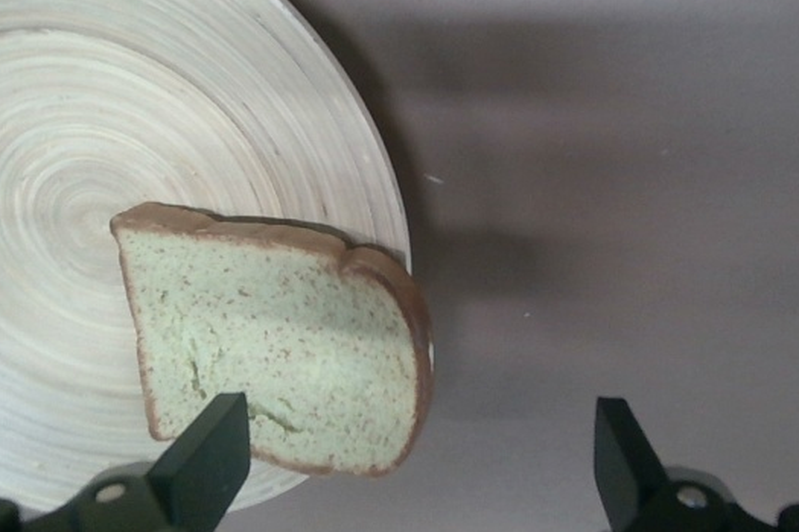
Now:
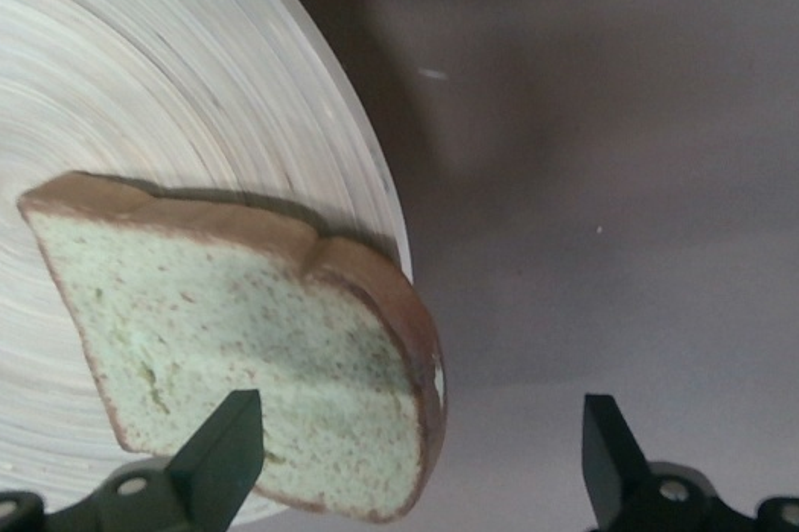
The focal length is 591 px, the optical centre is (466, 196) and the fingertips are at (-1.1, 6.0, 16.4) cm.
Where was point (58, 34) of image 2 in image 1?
[165, 100]
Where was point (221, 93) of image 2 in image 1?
[283, 145]
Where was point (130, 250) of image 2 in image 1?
[202, 256]
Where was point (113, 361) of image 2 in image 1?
[163, 353]
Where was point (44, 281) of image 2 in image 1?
[102, 294]
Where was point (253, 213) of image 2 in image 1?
[299, 230]
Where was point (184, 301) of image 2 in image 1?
[240, 296]
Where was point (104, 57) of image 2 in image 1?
[196, 117]
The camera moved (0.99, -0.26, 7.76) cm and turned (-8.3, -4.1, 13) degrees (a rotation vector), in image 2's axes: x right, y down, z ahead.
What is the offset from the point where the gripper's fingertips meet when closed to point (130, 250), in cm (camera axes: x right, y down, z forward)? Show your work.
In image 1: (202, 256)
Lens distortion: small
With the camera's turn undone = (202, 256) rotated by (8.3, 4.1, -13) degrees = (263, 221)
Parallax in x = 263 − 130 = 133 px
Pixels from centre = 263 − 466 = -203 px
Depth = (focal length × move right − pixels from centre × move ahead) ÷ parallax = (591 × 0.99 − (-203) × 7.76) ÷ 133 = (585.09 − (-1575.28)) ÷ 133 = 2160.37 ÷ 133 = 16.2 cm
Right of the camera = (x − centre x) × depth ÷ focal length = (130 − 466) × 16.2 ÷ 591 = -9.2 cm
Down from the camera = (y − centre y) × depth ÷ focal length = (250 − 196) × 16.2 ÷ 591 = 1.5 cm
From the fingertips = (right, down, depth) − fingertips = (-9.2, 1.5, 16.2) − (-1.1, 6.0, 16.4) = (-8.1, -4.5, -0.2) cm
Between the fingers? no
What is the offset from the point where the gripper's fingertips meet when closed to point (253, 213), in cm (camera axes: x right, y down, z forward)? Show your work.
In image 1: (299, 230)
Lens distortion: small
With the camera's turn undone = (299, 230) rotated by (8.3, 4.1, -13) degrees = (346, 176)
Parallax in x = 346 − 253 = 93 px
Pixels from centre = 346 − 466 = -120 px
Depth = (focal length × move right − pixels from centre × move ahead) ÷ parallax = (591 × 0.99 − (-120) × 7.76) ÷ 93 = (585.09 − (-931.2)) ÷ 93 = 1516.29 ÷ 93 = 16.3 cm
Right of the camera = (x − centre x) × depth ÷ focal length = (253 − 466) × 16.3 ÷ 591 = -5.9 cm
Down from the camera = (y − centre y) × depth ÷ focal length = (213 − 196) × 16.3 ÷ 591 = 0.5 cm
From the fingertips = (right, down, depth) − fingertips = (-5.9, 0.5, 16.3) − (-1.1, 6.0, 16.4) = (-4.8, -5.5, -0.1) cm
Between the fingers? no
